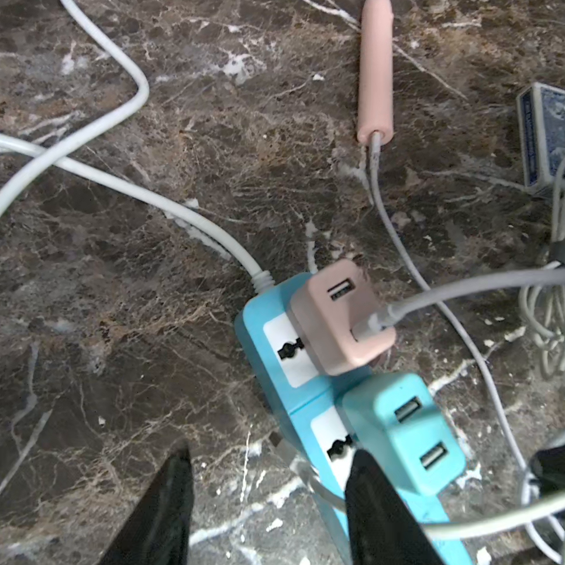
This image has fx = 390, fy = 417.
<question>distance left right from fingers to the teal power strip in centimetres? Format: JSON Use signs: + is right.</question>
<answer>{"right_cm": 2.1}</answer>
<question>State the lateral offset of the pink electric toothbrush with respect to the gripper tips. Measure in centimetres. Format: JSON Positive means right.</question>
<answer>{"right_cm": 8.6}</answer>
<question>How far in the gripper's pointing direction does the pink electric toothbrush lie beyond the fingertips in centimetres? Format: JSON</question>
<answer>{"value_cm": 26.4}</answer>
<question>In the approach direction, what's the distance between the fingertips and the teal power strip in centimetres? Format: JSON</question>
<answer>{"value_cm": 8.1}</answer>
